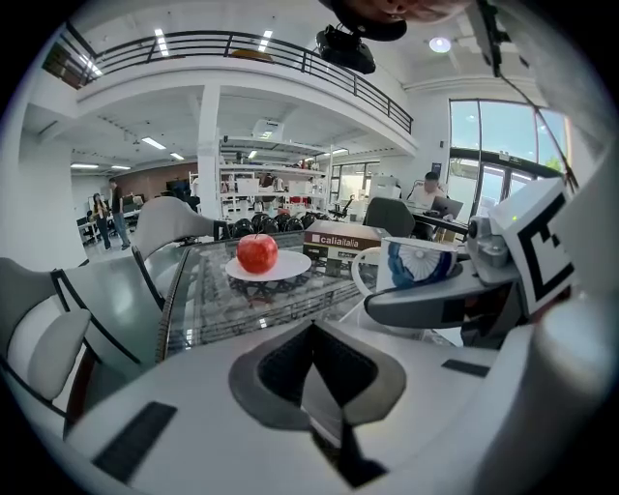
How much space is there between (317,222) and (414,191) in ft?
6.39

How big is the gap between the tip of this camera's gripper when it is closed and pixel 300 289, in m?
0.15

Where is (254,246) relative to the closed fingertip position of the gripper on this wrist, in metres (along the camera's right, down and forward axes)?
(-0.096, -0.055, 0.125)

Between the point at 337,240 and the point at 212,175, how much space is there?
6.970 ft

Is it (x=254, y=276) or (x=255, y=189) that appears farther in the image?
(x=255, y=189)

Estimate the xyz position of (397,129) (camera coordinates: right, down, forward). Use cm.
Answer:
(221.9, -293.7, 268.7)

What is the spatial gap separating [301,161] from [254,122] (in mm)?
2148

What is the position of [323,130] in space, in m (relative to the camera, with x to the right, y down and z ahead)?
(0.430, -3.189, 3.328)

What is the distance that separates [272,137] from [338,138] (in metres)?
2.77

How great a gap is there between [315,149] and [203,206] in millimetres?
2010

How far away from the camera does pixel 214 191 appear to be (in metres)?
1.76

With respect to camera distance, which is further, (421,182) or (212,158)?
(421,182)

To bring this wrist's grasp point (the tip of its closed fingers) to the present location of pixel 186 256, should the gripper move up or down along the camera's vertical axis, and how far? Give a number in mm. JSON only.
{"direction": "up", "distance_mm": 28}

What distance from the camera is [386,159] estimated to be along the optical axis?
427.7cm

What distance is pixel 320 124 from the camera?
3.01 metres

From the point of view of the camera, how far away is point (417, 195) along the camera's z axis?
1596mm

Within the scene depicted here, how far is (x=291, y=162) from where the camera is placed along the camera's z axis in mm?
6490

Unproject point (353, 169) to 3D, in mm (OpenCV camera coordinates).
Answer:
(1898, -3211, 5483)

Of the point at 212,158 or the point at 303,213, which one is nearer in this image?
the point at 212,158

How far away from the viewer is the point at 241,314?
19.2 centimetres

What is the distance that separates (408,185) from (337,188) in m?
3.06

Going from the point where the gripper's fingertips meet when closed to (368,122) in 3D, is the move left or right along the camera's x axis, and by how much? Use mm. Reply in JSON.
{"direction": "right", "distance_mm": 1277}

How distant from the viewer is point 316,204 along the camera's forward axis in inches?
140.30

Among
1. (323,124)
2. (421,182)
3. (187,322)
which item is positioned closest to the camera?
(187,322)

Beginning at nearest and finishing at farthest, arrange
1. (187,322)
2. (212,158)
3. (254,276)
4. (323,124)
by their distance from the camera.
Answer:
1. (187,322)
2. (254,276)
3. (212,158)
4. (323,124)

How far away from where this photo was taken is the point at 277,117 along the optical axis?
276.2 cm

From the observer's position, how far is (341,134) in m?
3.56
